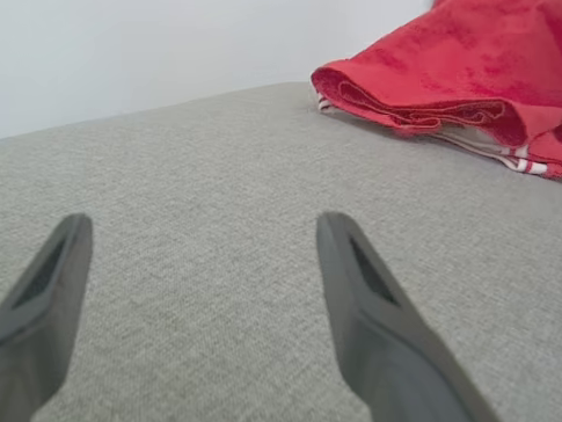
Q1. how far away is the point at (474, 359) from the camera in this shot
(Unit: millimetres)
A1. approx. 185 mm

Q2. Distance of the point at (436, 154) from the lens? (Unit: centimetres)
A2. approx. 39.6 cm

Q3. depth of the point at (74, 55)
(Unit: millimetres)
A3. approx. 547 mm

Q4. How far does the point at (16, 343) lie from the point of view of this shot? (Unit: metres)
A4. approx. 0.073 m

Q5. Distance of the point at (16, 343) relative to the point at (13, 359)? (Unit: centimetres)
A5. approx. 0.2 cm

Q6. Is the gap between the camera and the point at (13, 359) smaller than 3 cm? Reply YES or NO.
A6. NO

